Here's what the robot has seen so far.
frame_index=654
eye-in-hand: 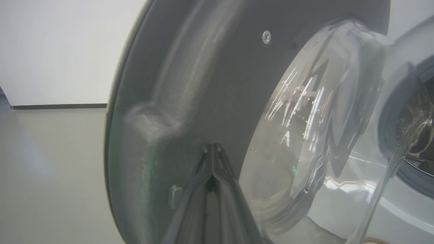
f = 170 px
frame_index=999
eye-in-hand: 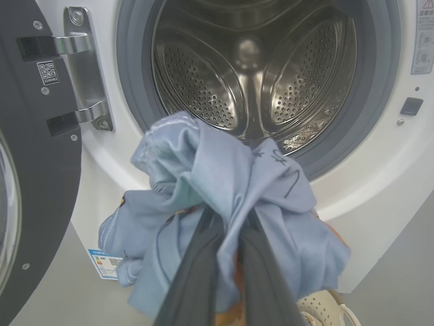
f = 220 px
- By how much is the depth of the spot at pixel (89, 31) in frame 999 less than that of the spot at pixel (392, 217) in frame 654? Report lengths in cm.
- 13 centimetres.
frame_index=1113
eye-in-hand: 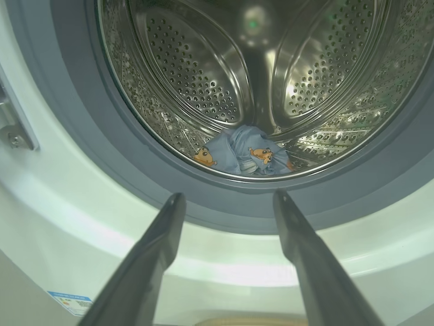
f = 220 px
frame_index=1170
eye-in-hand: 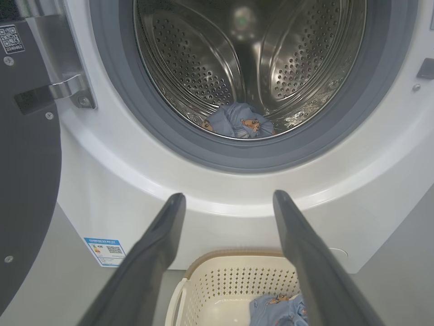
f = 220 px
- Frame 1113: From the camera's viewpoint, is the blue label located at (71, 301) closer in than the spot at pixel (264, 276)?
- No.
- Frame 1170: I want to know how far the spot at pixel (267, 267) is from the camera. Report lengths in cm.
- About 41 centimetres.
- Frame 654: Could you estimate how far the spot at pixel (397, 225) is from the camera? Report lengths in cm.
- About 36 centimetres.
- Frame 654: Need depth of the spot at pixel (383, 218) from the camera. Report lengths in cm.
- About 36 centimetres.
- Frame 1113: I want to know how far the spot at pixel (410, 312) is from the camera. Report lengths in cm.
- About 32 centimetres.
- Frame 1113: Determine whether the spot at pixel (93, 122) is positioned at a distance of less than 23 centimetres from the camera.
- Yes.
